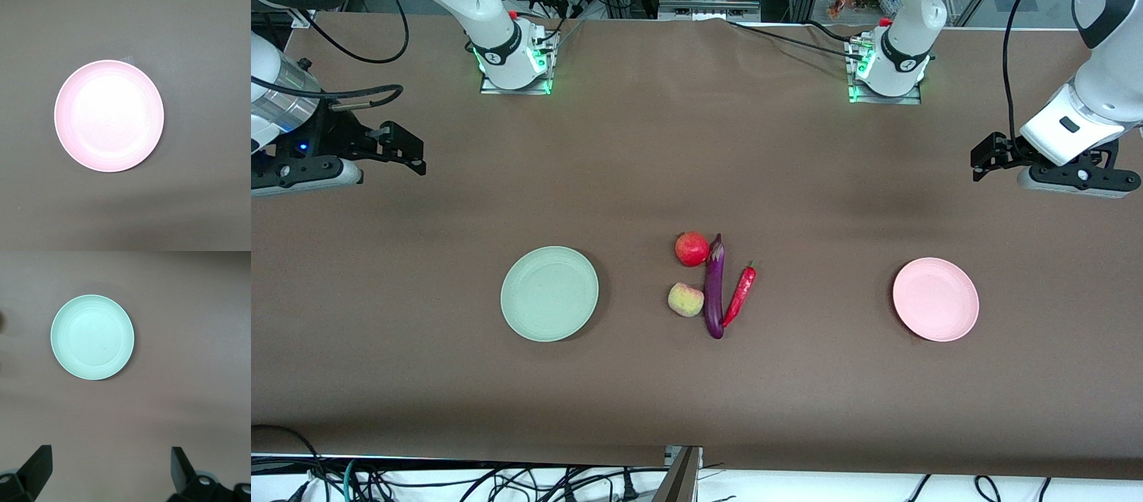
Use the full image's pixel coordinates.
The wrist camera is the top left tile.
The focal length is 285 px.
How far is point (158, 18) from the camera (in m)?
0.500
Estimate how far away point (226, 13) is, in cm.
49.1
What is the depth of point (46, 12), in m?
0.512
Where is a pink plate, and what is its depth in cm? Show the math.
Location: (109, 116)
Opposite edges: (109, 60), (109, 172)
Span in the image = 172 - 60 = 112 px
Physical span: about 19.8 cm
Depth = focal length * physical span / span in the image = 285 * 19.8 / 112 = 50.4 cm
